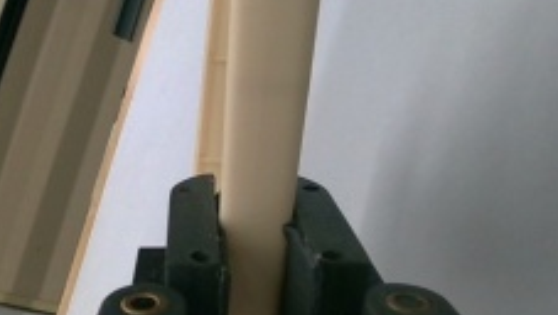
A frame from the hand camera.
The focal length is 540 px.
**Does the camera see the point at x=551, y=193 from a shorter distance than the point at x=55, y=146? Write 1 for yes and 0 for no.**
1

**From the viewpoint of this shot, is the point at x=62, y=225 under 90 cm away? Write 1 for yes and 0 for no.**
0

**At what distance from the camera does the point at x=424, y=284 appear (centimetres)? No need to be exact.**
17 cm

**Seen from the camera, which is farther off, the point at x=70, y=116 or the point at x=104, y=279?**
The point at x=70, y=116

